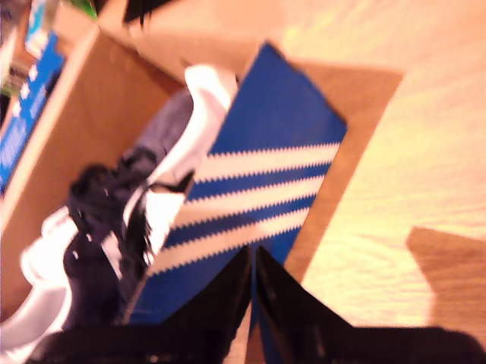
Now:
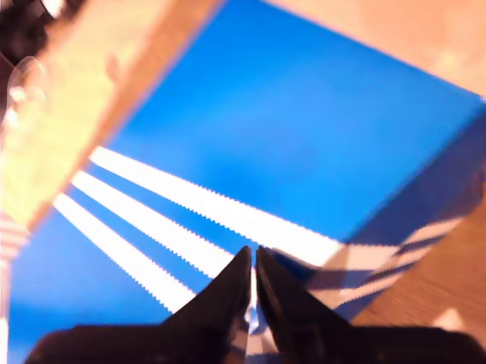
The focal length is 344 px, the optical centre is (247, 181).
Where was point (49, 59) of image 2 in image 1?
out of view
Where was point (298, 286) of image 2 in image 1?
on the gripper
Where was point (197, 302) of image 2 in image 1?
on the gripper
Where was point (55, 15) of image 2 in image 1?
out of view
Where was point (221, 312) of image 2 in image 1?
on the gripper
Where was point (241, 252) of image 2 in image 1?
on the gripper
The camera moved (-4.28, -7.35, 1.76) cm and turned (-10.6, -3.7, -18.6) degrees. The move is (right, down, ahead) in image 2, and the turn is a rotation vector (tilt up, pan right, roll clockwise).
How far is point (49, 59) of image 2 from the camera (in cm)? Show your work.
Same point in image 1: out of view, so can't triangulate
Depth ≈ 70.8 cm
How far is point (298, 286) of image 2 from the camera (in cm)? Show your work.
Same point in image 1: it moves with the camera, so can't triangulate
Depth ≈ 9.7 cm
